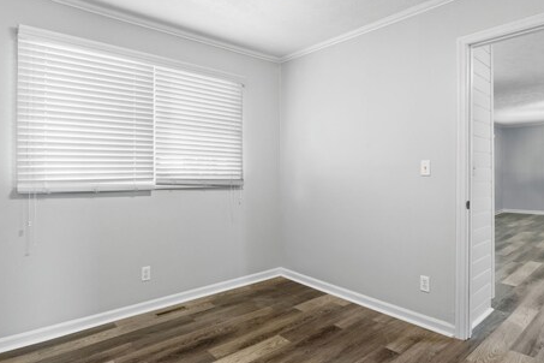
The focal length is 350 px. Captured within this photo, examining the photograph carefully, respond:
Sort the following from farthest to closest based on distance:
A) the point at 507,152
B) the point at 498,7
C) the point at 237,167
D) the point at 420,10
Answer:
the point at 507,152
the point at 237,167
the point at 420,10
the point at 498,7

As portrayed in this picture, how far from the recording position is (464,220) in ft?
8.25

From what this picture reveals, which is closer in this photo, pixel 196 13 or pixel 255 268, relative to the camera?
pixel 196 13

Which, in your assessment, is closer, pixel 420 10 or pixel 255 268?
pixel 420 10

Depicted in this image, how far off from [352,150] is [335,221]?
747mm

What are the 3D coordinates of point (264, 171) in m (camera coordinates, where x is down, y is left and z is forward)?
(-0.12, 0.07, 3.97)

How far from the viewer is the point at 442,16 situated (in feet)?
8.41

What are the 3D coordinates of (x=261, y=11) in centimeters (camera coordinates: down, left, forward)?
(-142, 8, 285)

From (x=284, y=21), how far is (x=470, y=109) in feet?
5.65

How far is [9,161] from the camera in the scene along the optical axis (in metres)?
2.55

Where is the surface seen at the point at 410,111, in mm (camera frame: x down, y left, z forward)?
(-590, -1161, 2814)

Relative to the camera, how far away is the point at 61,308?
2776 mm

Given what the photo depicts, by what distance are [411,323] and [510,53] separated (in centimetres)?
321

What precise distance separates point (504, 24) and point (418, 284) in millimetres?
2027

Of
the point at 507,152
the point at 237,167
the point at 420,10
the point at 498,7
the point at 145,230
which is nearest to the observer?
the point at 498,7

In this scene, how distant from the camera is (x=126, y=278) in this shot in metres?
3.07

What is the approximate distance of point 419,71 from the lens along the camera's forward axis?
273cm

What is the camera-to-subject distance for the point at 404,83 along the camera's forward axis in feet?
9.33

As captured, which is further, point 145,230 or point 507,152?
point 507,152

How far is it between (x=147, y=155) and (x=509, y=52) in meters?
4.03

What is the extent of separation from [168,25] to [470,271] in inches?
128

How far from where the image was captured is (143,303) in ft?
10.4

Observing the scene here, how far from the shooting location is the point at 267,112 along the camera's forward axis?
398 centimetres
